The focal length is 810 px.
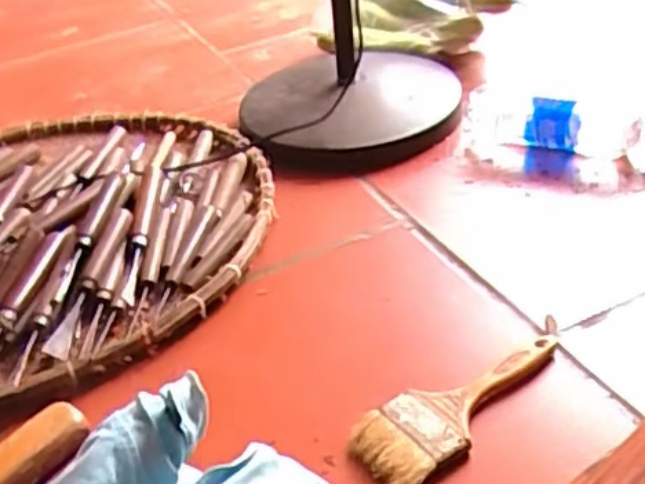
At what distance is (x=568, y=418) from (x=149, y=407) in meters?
0.295

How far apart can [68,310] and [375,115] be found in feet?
1.305

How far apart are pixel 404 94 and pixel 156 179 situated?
339 mm

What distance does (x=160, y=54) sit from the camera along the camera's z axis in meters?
1.320

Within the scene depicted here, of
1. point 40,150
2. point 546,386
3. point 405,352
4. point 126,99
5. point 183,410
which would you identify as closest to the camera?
point 183,410

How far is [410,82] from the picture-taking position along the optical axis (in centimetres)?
101.9

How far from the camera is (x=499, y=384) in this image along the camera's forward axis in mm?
598

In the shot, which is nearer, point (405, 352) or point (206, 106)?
point (405, 352)

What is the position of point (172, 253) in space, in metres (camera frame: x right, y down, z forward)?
(-0.144, 0.011, 0.786)

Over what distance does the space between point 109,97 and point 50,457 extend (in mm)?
790

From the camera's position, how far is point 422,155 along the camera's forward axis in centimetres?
90.9

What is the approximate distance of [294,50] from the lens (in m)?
1.274

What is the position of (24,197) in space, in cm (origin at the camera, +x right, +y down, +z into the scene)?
(-33.8, -5.0, 92.7)

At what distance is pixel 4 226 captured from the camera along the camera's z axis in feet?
2.801

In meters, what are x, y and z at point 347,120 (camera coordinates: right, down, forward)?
(0.029, -0.138, 0.918)

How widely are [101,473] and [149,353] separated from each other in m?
0.202

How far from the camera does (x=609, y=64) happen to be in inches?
47.91

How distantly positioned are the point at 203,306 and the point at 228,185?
229mm

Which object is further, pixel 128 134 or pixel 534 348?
pixel 128 134

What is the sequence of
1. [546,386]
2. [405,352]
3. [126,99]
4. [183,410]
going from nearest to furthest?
[183,410]
[546,386]
[405,352]
[126,99]

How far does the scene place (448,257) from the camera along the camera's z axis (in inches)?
30.03

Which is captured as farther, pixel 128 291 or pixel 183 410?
pixel 128 291

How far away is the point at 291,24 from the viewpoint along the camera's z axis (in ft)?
4.724
